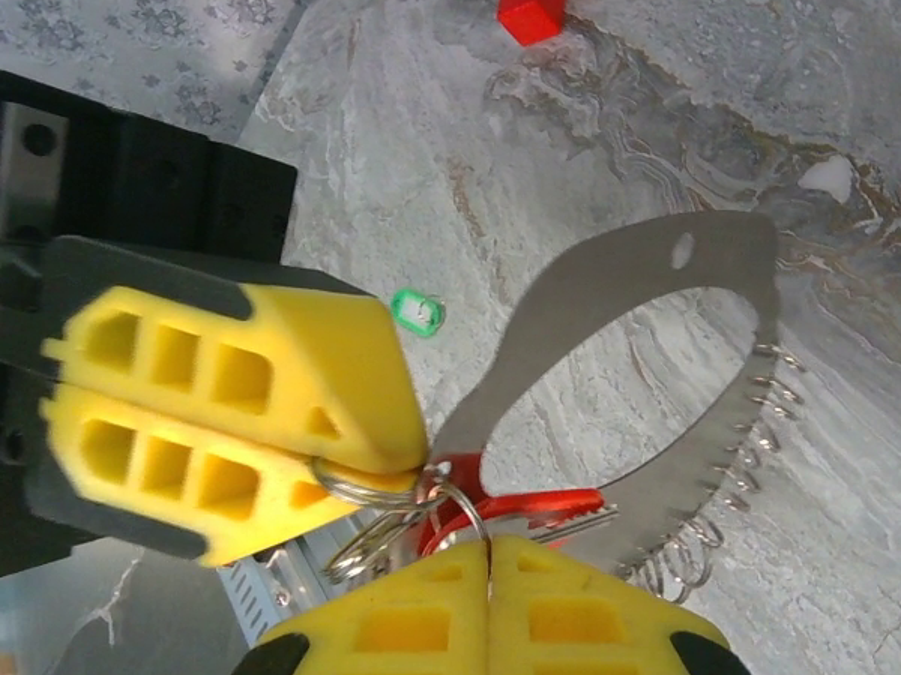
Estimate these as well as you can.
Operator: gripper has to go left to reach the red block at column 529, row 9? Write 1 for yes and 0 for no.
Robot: 0
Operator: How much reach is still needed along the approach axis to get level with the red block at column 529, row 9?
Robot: Approximately 32.1 cm.
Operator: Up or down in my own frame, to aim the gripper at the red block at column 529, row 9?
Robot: Up.
